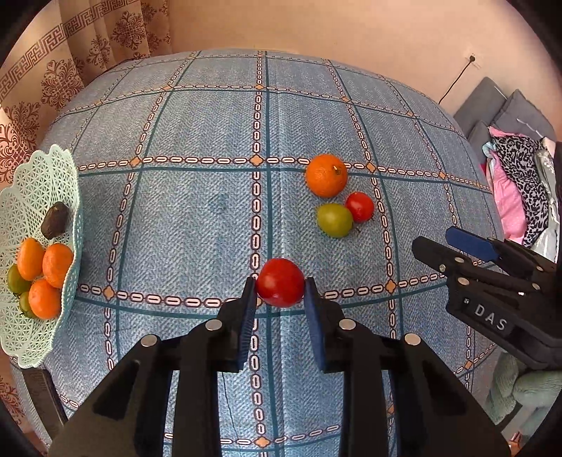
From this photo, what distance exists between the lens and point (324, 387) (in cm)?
14.2

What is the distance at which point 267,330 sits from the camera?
153mm

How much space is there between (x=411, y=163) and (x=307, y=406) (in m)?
0.296

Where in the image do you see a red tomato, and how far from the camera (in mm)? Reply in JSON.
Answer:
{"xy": [279, 287], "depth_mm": 111}

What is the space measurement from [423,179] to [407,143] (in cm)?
6.0

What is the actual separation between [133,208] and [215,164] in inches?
3.50

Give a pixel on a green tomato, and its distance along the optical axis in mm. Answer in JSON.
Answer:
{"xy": [334, 220], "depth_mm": 171}

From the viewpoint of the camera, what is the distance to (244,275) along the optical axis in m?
0.166

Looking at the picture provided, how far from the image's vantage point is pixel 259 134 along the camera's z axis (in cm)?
21.3

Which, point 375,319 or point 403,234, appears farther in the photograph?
point 403,234

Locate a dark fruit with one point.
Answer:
(54, 220)

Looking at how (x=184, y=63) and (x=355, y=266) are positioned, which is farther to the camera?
(x=184, y=63)

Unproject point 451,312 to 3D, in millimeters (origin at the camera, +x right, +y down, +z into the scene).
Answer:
(92, 44, 82)

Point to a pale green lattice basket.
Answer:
(46, 176)

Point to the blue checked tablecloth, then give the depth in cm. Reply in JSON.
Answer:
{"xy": [211, 218], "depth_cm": 17.7}

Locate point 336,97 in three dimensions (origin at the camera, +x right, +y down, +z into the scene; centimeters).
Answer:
(8.4, -19.4, 26.5)

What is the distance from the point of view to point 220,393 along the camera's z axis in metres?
0.130

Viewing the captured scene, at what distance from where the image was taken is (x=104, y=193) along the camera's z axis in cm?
16.2

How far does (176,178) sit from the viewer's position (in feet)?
0.596

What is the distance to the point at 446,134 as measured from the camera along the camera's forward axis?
281mm

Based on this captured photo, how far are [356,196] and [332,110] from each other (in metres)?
0.144

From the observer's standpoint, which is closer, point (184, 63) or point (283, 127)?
point (283, 127)
